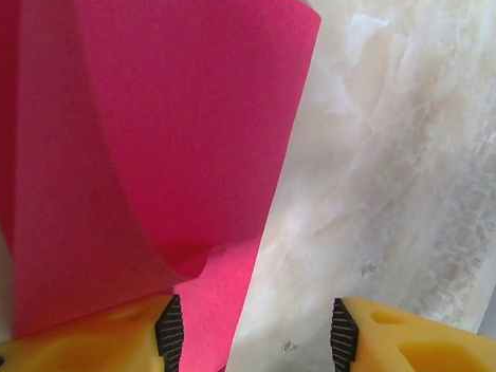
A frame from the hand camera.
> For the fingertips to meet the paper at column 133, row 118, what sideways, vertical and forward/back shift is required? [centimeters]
2.1 centimetres left, 4.7 centimetres up, 0.1 centimetres back.
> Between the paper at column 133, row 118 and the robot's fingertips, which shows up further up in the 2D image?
The paper at column 133, row 118.
